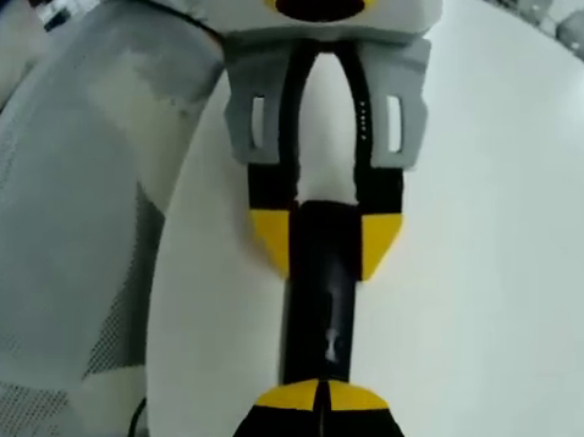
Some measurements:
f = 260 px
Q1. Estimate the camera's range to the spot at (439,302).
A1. roughly 5.4 inches

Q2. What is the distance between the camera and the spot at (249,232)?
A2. roughly 6.7 inches

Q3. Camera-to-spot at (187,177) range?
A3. roughly 7.6 inches

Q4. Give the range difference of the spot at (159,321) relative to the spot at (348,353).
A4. roughly 1.1 inches

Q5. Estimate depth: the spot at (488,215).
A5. roughly 6.0 inches

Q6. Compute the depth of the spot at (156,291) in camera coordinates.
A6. roughly 6.4 inches

